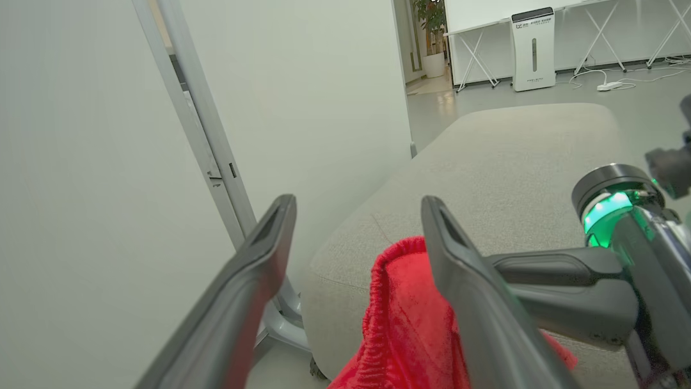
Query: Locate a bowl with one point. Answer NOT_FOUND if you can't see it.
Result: NOT_FOUND
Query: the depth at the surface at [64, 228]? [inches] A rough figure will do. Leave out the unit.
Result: 19
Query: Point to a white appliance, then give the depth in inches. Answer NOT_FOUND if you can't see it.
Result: [533, 47], 105 inches
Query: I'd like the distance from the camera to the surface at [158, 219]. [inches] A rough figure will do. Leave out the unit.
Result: 23
